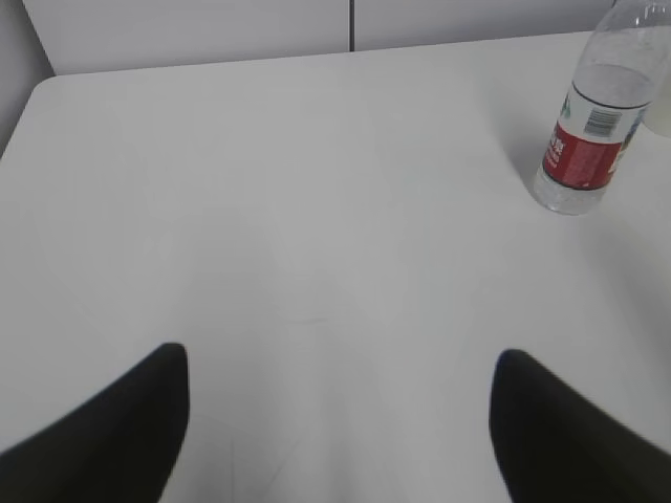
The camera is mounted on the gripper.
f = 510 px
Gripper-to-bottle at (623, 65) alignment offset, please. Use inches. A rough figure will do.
right: 8 inches; up: 2 inches
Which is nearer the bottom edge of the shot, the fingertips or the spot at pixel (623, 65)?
the fingertips
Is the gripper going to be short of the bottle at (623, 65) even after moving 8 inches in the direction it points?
yes
